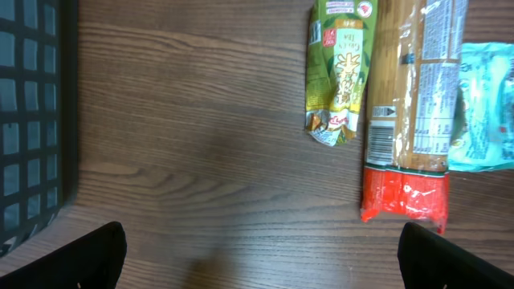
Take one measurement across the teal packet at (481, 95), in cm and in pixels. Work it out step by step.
True size ~ 12.4 cm
Edges: (481, 43), (481, 170)
Size in the image = 170 - 43 = 127 px
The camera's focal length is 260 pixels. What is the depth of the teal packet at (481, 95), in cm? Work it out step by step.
Depth = focal length * true size / size in the image = 260 * 12.4 / 127 = 25.4 cm
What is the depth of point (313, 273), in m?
0.316
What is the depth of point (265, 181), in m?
0.305
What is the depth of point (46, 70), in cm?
24.7
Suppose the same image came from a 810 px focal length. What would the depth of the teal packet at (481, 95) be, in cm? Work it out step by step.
Depth = focal length * true size / size in the image = 810 * 12.4 / 127 = 79.1 cm
